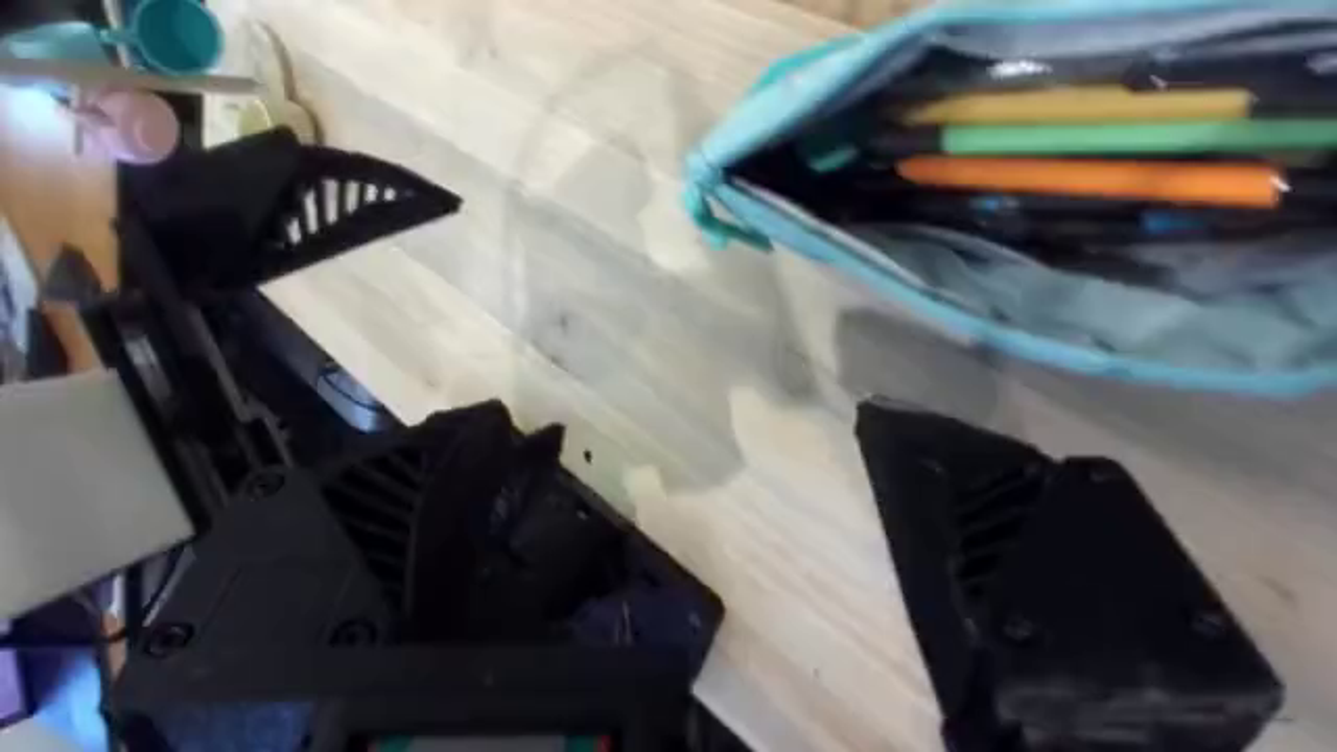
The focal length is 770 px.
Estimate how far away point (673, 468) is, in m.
0.42
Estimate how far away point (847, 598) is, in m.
0.37
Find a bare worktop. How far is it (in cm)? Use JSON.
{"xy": [629, 314], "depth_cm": 42.1}
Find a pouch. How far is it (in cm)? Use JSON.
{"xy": [1087, 314], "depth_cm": 21.7}
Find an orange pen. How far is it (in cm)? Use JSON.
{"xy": [1087, 180], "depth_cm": 23.2}
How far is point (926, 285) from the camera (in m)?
0.22
